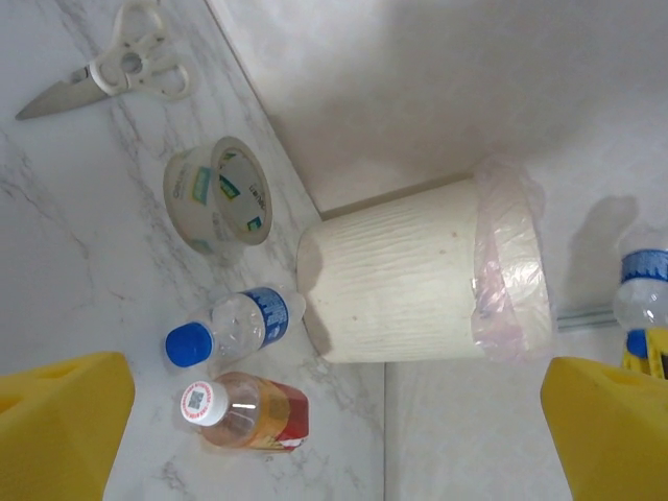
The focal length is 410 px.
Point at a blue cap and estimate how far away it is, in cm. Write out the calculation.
Location: (189, 343)
Edges: (167, 354), (211, 335)
Apparent size = √((211 - 167)² + (354 - 335)²) = 48 px
Real size ≈ 3.4 cm
Distance from the camera = focal length · real size / apparent size = 410 · 3.4 / 48 = 29.0 cm
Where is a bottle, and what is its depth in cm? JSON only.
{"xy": [242, 411], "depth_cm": 30.7}
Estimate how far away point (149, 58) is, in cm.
34.9
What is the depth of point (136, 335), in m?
0.29
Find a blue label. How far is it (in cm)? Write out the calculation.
Location: (272, 307)
Edges: (260, 288), (278, 339)
Apparent size = √((278 - 260)² + (339 - 288)²) = 54 px
Real size ≈ 4.9 cm
Distance from the camera = focal length · real size / apparent size = 410 · 4.9 / 54 = 37.2 cm
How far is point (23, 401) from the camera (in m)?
0.07
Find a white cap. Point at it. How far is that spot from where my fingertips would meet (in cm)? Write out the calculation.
Where the fingertips would meet: pixel (336, 376), depth ≈ 9.5 cm
White cap: pixel (205, 401), depth ≈ 28.8 cm
Ahead = object depth - fingertip depth = 28.8 - 9.5 = 19.3 cm
Right of the fingertips ≈ -9.1 cm
Down from the fingertips ≈ 7.8 cm
Distance = √(ahead² + right² + down²) = √(19.3² + (-9.1)² + 7.8²) = 22.7 cm
